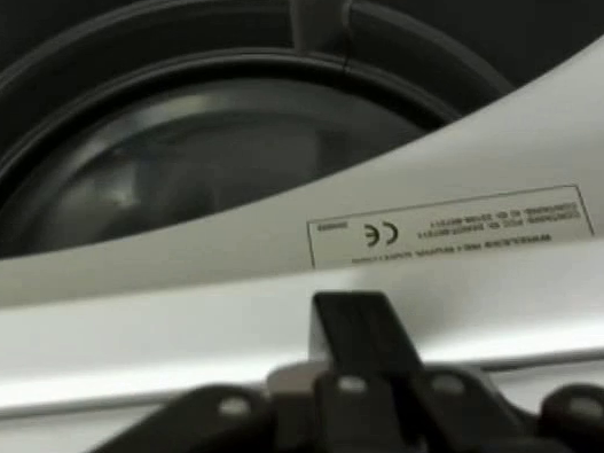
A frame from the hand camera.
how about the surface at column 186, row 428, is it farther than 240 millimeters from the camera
no
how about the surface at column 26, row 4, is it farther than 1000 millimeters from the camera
no
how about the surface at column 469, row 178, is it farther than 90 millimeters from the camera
yes
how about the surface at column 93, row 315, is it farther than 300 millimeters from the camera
no
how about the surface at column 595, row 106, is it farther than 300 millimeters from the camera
no
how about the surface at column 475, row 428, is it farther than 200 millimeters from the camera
no
